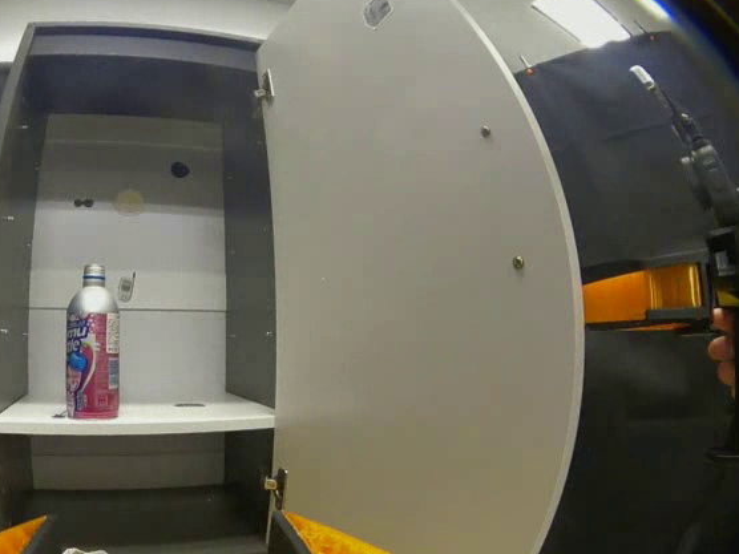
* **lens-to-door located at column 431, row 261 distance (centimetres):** 30.1
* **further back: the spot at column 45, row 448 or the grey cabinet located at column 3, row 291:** spot at column 45, row 448
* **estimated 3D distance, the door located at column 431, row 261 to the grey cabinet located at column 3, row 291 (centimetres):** 45.4
